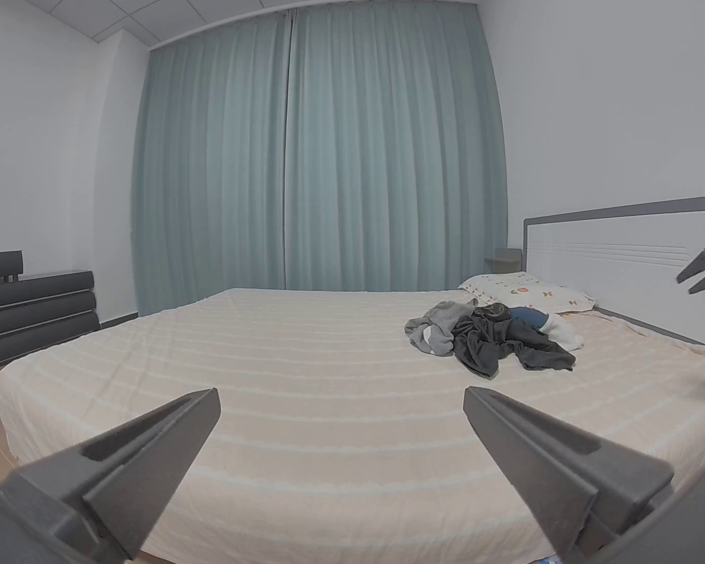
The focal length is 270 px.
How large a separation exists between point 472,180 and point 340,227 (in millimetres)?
1051

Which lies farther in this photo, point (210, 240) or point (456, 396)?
point (210, 240)

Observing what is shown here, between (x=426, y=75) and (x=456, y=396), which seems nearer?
(x=456, y=396)

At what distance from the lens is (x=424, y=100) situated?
173.3 centimetres

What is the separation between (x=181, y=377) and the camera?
1.768 ft

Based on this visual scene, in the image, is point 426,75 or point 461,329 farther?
point 426,75

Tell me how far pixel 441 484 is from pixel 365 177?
186.1 cm

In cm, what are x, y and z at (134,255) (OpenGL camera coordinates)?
(-211.5, 23.1, -210.9)

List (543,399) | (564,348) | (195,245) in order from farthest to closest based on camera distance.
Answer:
(195,245), (564,348), (543,399)

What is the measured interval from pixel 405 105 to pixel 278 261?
1.541 meters

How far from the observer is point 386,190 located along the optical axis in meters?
1.852

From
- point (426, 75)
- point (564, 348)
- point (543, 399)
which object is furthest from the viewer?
point (426, 75)

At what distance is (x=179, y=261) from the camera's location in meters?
2.067

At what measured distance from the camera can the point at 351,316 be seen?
111.0 cm

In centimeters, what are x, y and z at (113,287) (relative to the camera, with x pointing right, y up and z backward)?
(-220.2, -8.4, -192.4)

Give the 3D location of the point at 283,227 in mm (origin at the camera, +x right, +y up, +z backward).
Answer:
(-522, 411, -1945)

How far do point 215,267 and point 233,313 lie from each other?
44.69 inches

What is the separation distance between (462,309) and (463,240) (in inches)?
49.59

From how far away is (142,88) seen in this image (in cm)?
184.0

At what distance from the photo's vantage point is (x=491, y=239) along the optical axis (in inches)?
75.11

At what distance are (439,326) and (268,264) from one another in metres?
1.556

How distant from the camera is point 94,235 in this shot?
5.493 feet

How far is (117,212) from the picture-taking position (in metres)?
1.893
